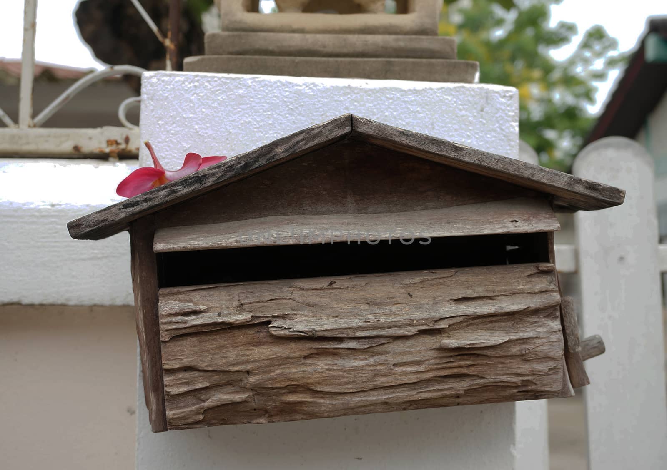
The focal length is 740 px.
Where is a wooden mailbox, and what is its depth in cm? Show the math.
Location: (352, 278)
Edges: (72, 234), (620, 202)
Size in pixels = sqrt((620 - 72)^2 + (234 - 202)^2) = 549 px
Actual size: about 38.1 cm
Distance = focal length * actual size / size in pixels = 740 * 38.1 / 549 = 51.4 cm
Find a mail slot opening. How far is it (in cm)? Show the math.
Location: (347, 257)
Edges: (160, 270), (547, 246)
Size in pixels = sqrt((547 - 160)^2 + (270 - 246)^2) = 388 px
Actual size: about 31.0 cm
Distance = focal length * actual size / size in pixels = 740 * 31.0 / 388 = 59.1 cm
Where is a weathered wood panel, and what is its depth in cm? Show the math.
Location: (360, 343)
Edges: (163, 360), (560, 330)
Size in pixels = sqrt((560 - 163)^2 + (360 - 330)^2) = 398 px
Actual size: about 27.4 cm
Distance = focal length * actual size / size in pixels = 740 * 27.4 / 398 = 50.9 cm
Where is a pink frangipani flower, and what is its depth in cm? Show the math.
Location: (160, 174)
Edges: (116, 188), (225, 156)
Size in pixels = sqrt((225 - 116)^2 + (188 - 156)^2) = 114 px
Actual size: about 8.4 cm
Distance = focal length * actual size / size in pixels = 740 * 8.4 / 114 = 54.5 cm
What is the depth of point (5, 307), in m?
0.663
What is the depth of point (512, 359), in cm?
52.4
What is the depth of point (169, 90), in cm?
61.2
